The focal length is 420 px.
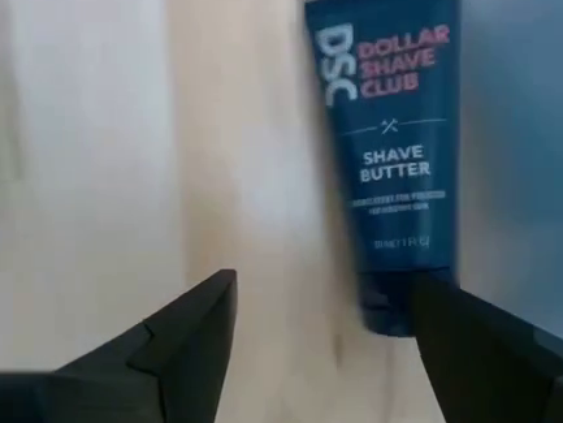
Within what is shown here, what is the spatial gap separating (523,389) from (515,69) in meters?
0.091

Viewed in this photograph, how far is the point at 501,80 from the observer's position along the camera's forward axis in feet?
0.407

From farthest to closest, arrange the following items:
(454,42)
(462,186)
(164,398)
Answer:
1. (462,186)
2. (454,42)
3. (164,398)

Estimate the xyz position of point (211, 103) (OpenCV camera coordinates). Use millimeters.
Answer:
(-22, -33, 130)

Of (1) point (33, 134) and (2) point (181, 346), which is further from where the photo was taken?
(1) point (33, 134)

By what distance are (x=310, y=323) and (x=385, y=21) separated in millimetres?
91

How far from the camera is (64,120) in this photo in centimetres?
12.3

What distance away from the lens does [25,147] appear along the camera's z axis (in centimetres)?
12.0

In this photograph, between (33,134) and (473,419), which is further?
(33,134)

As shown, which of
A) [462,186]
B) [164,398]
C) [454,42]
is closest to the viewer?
[164,398]

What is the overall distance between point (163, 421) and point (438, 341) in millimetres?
57

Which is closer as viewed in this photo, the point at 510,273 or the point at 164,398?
the point at 164,398

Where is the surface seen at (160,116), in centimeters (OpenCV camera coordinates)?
(-3.6, -2.9, 12.8)

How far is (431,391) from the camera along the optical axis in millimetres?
138

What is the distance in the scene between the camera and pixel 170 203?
0.416 ft

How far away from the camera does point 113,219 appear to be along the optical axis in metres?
0.124

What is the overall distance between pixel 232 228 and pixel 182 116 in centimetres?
3.7

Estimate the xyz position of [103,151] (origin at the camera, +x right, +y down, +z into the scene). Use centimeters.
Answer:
(-5.2, -1.8, 12.4)

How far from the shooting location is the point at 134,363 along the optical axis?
0.060 metres

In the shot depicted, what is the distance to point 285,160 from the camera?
13.4cm

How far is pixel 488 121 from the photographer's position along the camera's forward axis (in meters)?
0.132

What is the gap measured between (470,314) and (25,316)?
115mm
